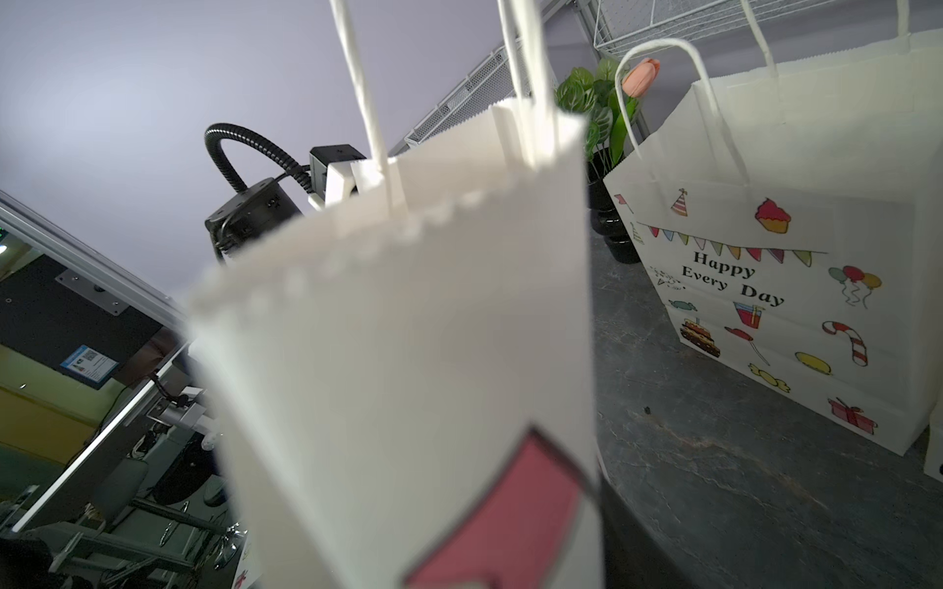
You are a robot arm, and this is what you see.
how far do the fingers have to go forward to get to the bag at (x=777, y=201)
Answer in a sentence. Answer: The approach-axis offset between the TCP and the bag at (x=777, y=201) is 15.1 centimetres.
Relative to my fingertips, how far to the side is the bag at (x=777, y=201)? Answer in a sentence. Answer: The lateral move that lines the hand up with the bag at (x=777, y=201) is 19.3 centimetres right.
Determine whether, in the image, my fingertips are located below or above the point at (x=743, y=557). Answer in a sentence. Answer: In the image, the fingertips are above the point at (x=743, y=557).
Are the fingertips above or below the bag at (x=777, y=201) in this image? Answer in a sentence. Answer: In the image, the fingertips are below the bag at (x=777, y=201).
